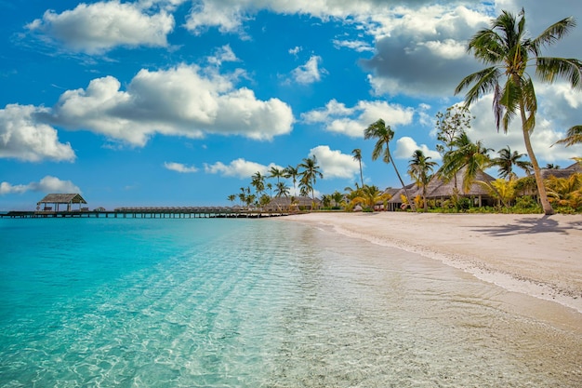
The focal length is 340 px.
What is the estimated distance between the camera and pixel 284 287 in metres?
6.28

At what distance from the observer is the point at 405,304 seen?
4.87 metres

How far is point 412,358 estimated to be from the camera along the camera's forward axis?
3.13 metres

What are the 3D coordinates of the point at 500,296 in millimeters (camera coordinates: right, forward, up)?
(3185, 5102, -1554)

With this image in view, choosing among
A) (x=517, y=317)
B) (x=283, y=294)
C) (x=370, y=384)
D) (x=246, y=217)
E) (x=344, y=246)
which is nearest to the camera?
(x=370, y=384)

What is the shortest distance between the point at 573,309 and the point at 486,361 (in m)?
2.26

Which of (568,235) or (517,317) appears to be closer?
(517,317)

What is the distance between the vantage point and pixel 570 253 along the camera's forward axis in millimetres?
7758

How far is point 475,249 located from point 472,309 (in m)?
5.59

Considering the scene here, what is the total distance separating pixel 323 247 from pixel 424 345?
943cm

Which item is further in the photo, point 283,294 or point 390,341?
point 283,294

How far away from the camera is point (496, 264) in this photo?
734 centimetres

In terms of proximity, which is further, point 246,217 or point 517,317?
point 246,217

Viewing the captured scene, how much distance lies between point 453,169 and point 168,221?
140 feet

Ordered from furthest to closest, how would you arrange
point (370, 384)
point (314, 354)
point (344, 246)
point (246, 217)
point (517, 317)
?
point (246, 217), point (344, 246), point (517, 317), point (314, 354), point (370, 384)

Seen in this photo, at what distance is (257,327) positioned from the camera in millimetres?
4250

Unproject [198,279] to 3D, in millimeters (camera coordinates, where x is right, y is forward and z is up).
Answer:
(-2066, 7500, -1910)

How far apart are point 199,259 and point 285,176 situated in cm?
5950

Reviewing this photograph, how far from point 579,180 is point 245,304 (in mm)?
22302

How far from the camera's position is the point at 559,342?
334 centimetres

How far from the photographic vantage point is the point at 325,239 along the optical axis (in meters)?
15.8

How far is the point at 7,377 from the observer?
3.11m

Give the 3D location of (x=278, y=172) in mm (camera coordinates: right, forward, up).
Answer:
(-2733, 73125, 4657)
